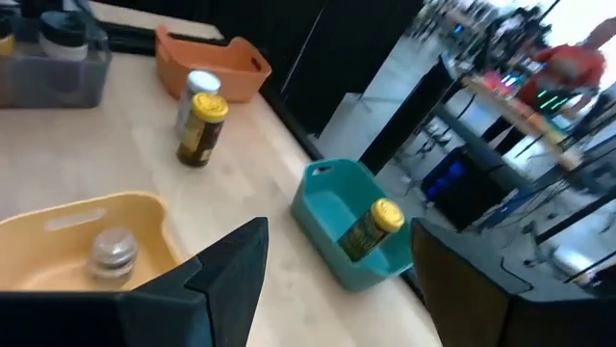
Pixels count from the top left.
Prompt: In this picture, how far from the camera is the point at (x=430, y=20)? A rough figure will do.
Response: about 417cm

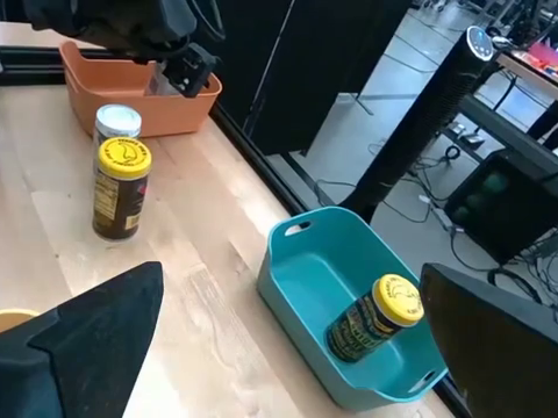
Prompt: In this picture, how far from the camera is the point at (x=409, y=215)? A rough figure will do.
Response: about 224cm

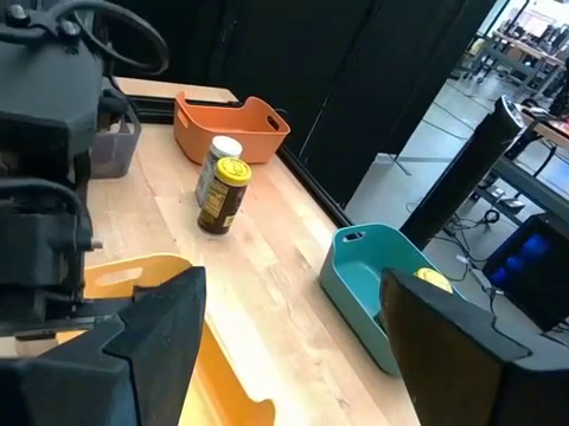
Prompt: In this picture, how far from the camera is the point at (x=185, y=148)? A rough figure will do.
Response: about 67cm

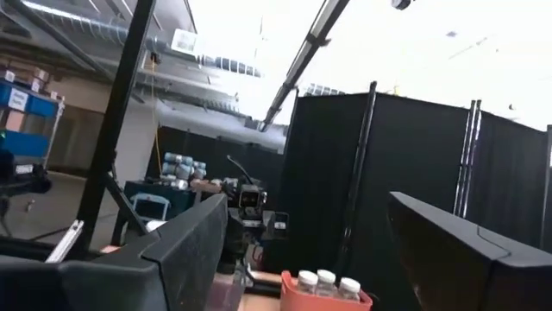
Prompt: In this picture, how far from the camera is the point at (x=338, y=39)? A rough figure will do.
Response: about 330cm

